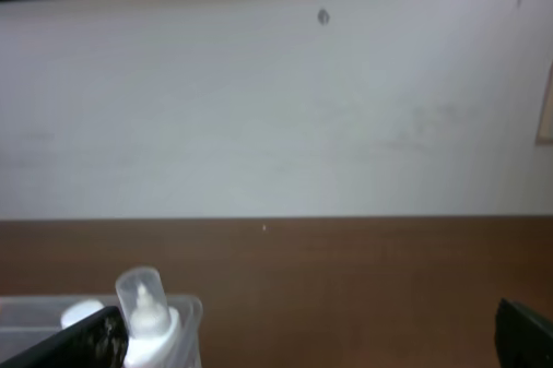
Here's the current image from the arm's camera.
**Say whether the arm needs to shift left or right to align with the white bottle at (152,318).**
Left

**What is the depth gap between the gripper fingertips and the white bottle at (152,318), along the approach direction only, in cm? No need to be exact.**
12 centimetres

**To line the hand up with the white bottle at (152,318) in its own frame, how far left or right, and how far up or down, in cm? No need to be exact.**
Left by 11 centimetres, down by 12 centimetres

